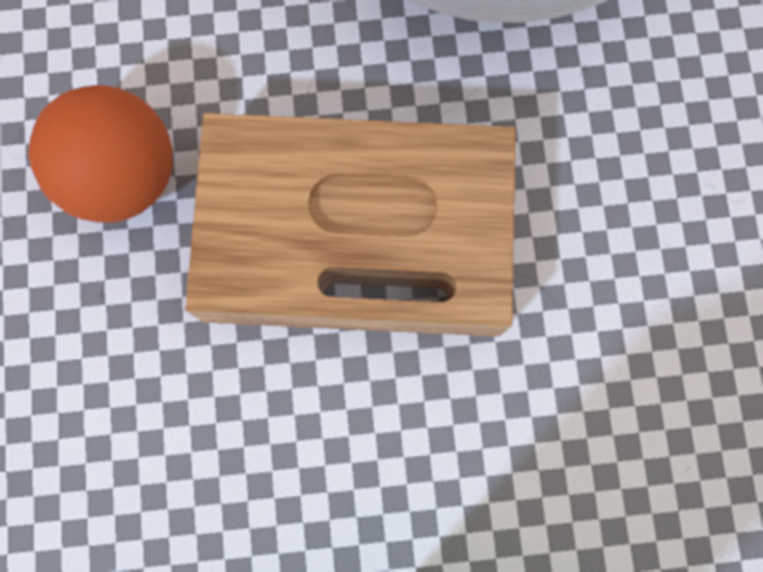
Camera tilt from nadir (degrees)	11°
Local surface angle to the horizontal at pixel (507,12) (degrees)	77°
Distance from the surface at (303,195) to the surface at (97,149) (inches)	2.5 inches
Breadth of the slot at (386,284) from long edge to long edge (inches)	0.4 inches
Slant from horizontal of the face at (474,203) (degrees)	0°
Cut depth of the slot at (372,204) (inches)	0.2 inches
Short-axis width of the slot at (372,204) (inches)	0.8 inches
